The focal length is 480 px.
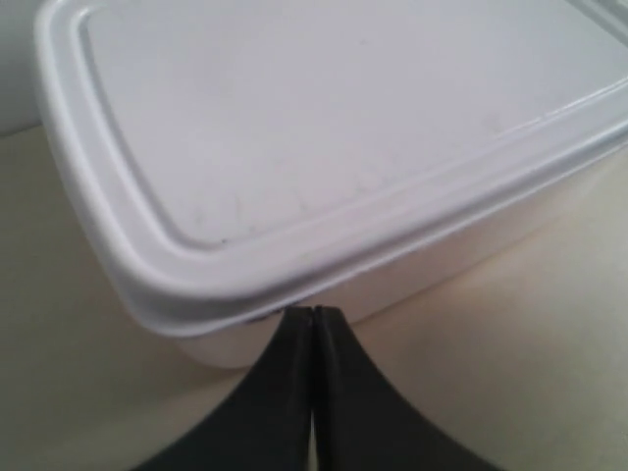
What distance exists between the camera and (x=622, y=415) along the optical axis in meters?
0.16

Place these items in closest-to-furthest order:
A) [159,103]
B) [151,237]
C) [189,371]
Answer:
1. [151,237]
2. [159,103]
3. [189,371]

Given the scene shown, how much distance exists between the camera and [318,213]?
12.0cm

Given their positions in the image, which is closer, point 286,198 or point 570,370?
point 286,198

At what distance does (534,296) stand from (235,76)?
13.3 cm

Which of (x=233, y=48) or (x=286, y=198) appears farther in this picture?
(x=233, y=48)

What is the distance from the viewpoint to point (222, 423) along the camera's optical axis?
6.9 cm

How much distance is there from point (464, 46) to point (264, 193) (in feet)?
0.31

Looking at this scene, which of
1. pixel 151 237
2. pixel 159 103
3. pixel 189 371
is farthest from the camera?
pixel 189 371

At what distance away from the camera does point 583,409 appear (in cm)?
15.8

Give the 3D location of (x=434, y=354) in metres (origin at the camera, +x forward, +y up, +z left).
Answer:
(0.166, -0.048, -0.042)

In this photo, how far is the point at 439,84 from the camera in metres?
0.15

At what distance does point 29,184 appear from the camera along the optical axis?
19.8cm

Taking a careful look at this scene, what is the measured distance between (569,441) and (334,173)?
11.3 centimetres

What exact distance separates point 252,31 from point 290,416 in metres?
0.13

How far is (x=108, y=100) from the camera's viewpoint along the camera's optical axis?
13.8 cm

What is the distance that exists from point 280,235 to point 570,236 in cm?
13.9

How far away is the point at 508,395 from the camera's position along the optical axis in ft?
0.52

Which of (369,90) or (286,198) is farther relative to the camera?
(369,90)

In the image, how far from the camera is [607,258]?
0.629ft

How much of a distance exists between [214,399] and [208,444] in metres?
0.10

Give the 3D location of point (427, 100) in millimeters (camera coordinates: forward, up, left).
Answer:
(148, 34, -35)

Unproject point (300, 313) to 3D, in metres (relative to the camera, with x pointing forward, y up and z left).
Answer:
(0.110, -0.023, 0.003)
